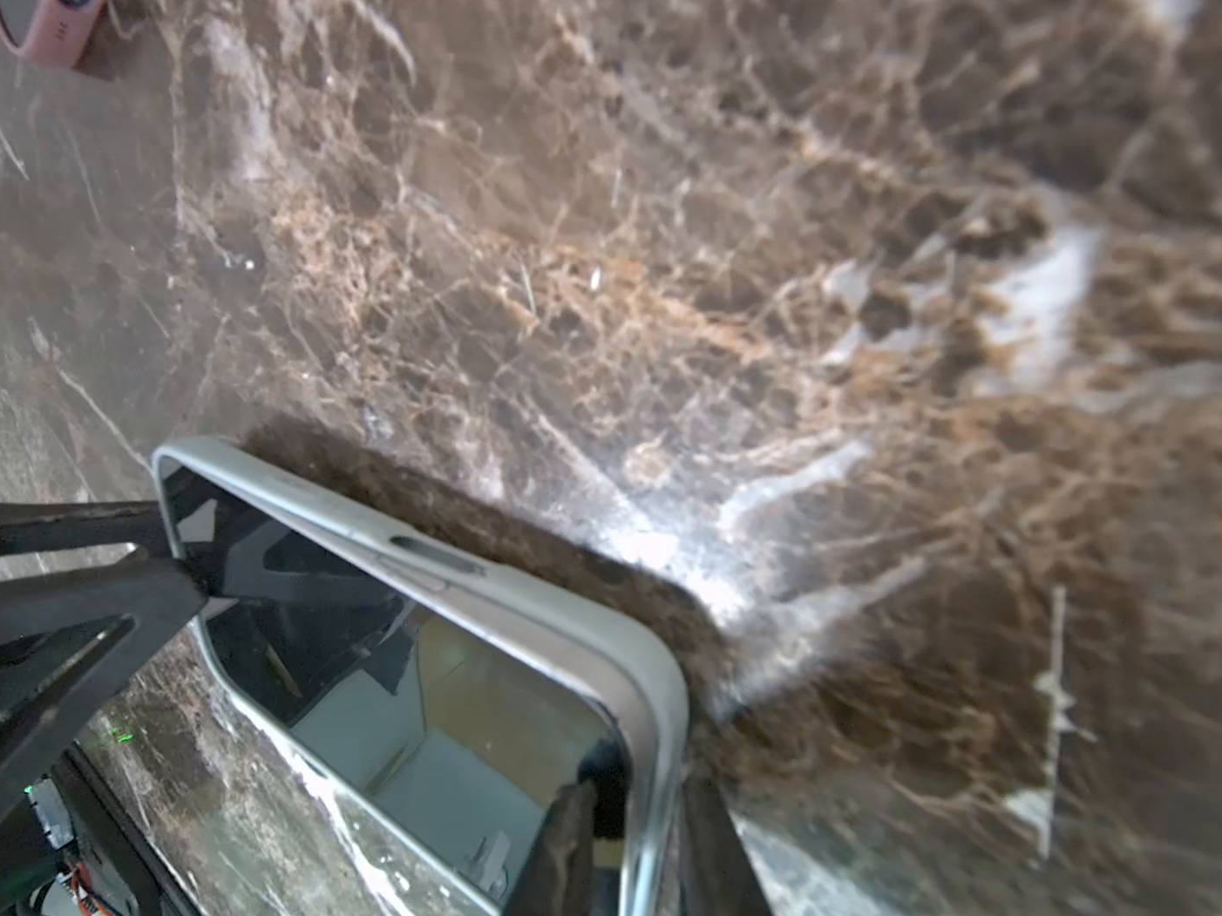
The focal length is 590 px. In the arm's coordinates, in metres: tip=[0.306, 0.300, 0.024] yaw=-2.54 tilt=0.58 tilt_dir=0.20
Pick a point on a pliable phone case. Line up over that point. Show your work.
Pliable phone case: at (653, 682)
Going straight down, the gripper lands at: (631, 810)
Offset right in the picture ≈ 0.002 m
Offset up in the picture ≈ 0.020 m
Picture right, in the arm's axes = (cos(yaw), sin(yaw)) = (cos(-2.54), sin(-2.54)) = (-0.824, -0.566)
Picture up, in the arm's axes = (-sin(yaw), cos(yaw)) = (0.566, -0.824)
Move = offset right × picture right + offset up × picture up = 0.002 × (-0.824, -0.566) + 0.020 × (0.566, -0.824) = (0.010, -0.018) m
Goal = tip + move = (0.306, 0.300) + (0.010, -0.018) = (0.316, 0.282) m
Distance to move = √(0.010² + (-0.018)²) = 0.021 m
Lined up before the move (within 0.02 m)? 0.021 ≥ 0.02, so no
